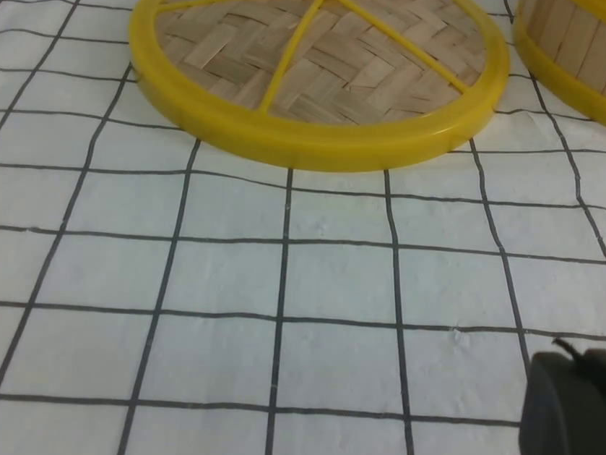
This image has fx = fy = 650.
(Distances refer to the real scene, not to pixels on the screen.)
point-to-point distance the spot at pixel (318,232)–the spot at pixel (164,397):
4 in
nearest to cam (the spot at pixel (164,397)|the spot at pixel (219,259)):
The spot at pixel (164,397)
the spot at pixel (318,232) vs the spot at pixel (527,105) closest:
The spot at pixel (318,232)
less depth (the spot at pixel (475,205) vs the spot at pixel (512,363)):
The spot at pixel (512,363)
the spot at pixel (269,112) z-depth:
13 in
